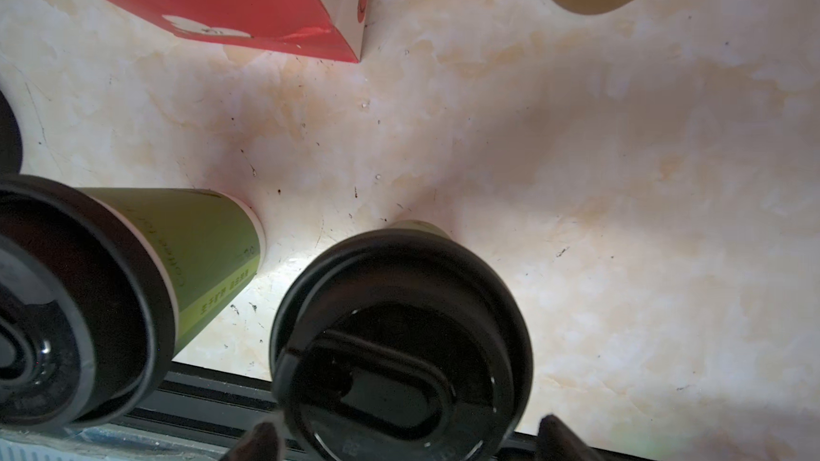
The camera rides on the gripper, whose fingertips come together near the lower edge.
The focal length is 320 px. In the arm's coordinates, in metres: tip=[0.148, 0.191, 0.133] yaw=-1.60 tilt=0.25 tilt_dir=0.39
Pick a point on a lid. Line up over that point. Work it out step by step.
Lid: pixel (391, 345)
Spot straight below the gripper: (402, 428)
Error right in the picture ≈ -0.004 m
Error up in the picture ≈ 0.026 m
Picture right, in the arm's axes = (cos(yaw), sin(yaw)) = (cos(-1.60), sin(-1.60)) = (-0.029, -1.000)
Picture up, in the arm's axes = (-sin(yaw), cos(yaw)) = (1.000, -0.029)
Move = error right * picture right + error up * picture up = -0.004 * (-0.029, -1.000) + 0.026 * (1.000, -0.029) = (0.026, 0.003) m
New position = tip + move = (0.148, 0.191) + (0.026, 0.003) = (0.174, 0.194) m
Distance to move = sqrt(0.026^2 + 0.003^2) = 0.026 m
Lined up before the move (within 0.02 m)? 0.026 >= 0.02, so no
